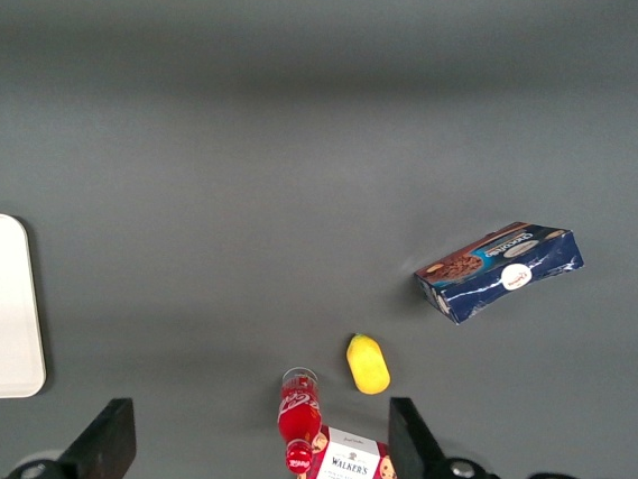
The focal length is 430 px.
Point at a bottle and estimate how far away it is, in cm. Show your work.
Pixel: (299, 416)
Edges: (278, 420), (321, 420)
Size in the image = 321 - 278 = 43 px
Real size ≈ 5.0 cm
Distance = focal length × real size / size in the image = 430 × 5.0 / 43 = 50.0 cm
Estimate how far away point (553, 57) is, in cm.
55.9
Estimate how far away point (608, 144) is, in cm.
57.1
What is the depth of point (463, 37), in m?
0.558
